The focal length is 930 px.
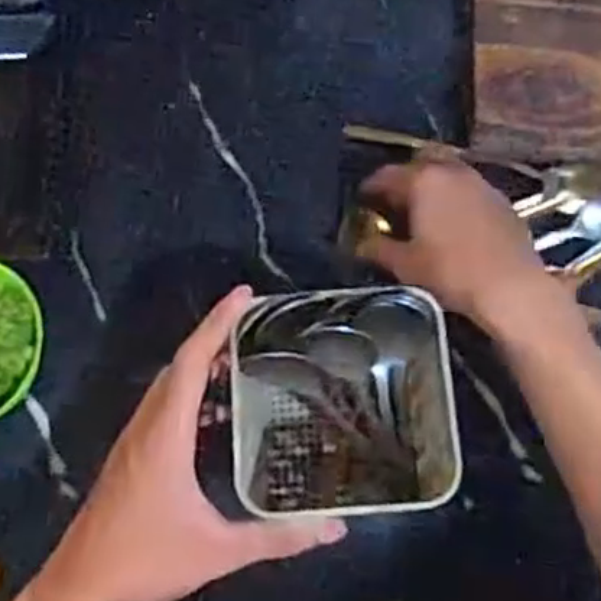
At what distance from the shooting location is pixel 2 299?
602 millimetres

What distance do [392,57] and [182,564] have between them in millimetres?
416

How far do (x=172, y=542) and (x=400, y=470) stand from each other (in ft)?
0.574

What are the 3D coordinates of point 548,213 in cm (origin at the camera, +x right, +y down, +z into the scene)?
(17.3, -6.2, 64.5)

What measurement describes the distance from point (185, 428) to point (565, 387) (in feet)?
0.646

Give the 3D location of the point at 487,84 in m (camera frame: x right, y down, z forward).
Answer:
(0.133, -0.154, 0.648)

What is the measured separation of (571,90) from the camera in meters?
0.644

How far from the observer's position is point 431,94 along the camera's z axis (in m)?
0.703

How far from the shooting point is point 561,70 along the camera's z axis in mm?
641

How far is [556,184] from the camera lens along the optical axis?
2.154ft

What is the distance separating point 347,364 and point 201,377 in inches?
3.22

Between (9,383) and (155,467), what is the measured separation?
0.154 metres

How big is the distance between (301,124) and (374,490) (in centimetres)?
27.5

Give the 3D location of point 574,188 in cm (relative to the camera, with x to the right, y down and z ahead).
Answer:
(19.6, -8.0, 65.6)

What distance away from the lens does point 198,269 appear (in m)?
0.666

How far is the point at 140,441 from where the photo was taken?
0.500m

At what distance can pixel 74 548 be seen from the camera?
0.478 m

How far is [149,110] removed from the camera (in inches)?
27.07
